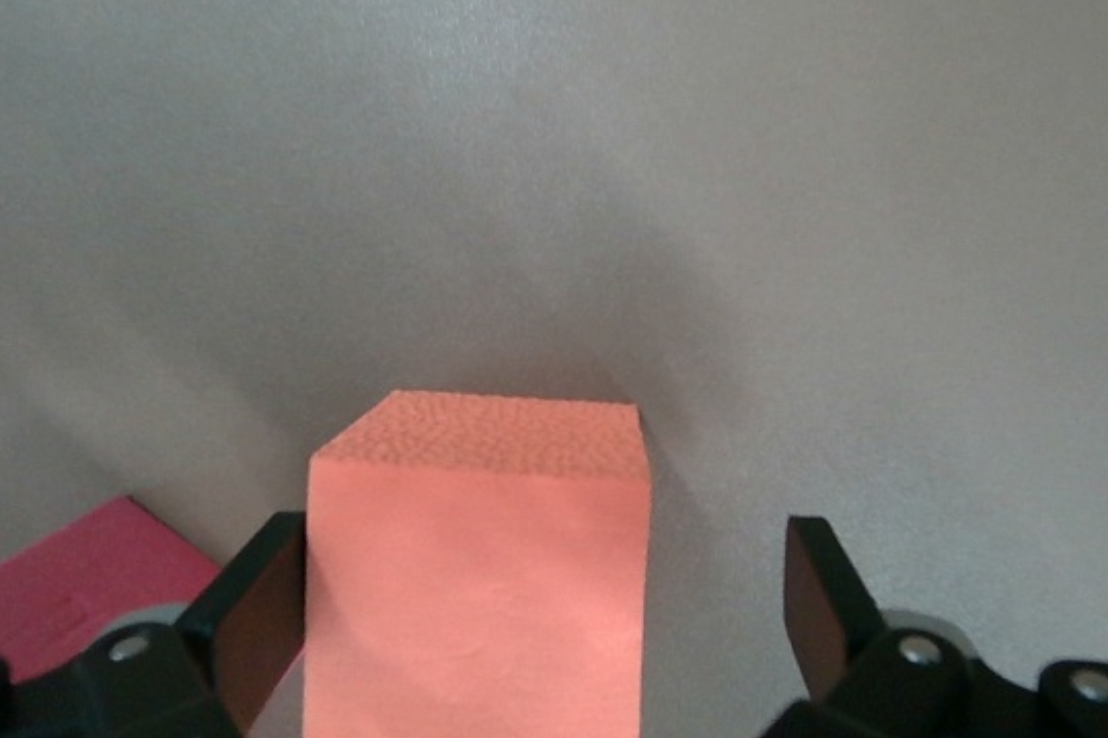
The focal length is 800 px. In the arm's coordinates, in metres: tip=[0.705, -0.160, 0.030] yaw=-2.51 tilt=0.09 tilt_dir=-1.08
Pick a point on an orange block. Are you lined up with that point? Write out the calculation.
Orange block: at (482, 570)
Where the gripper would land: (550, 560)
Gap right in the picture ≈ -0.010 m
Gap up in the picture ≈ 0.008 m
Picture right, in the arm's axes = (cos(yaw), sin(yaw)) = (cos(-2.51), sin(-2.51)) = (-0.807, -0.590)
Picture up, in the arm's axes = (-sin(yaw), cos(yaw)) = (0.590, -0.807)
Move = gap right · picture right + gap up · picture up = -0.010 · (-0.807, -0.590) + 0.008 · (0.590, -0.807) = (0.013, -0.001) m
New position = tip + move = (0.705, -0.160) + (0.013, -0.001) = (0.718, -0.161) m
Length of the move = √(0.013² + (-0.001)²) = 0.013 m
Lined up (within 0.02 m)? 0.013 < 0.02, so yes
